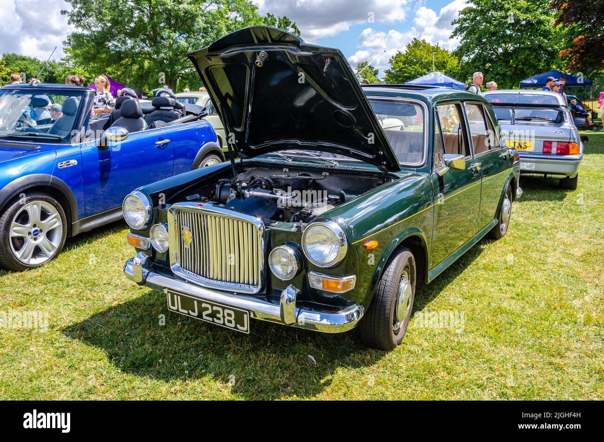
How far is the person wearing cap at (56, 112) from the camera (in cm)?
523.4
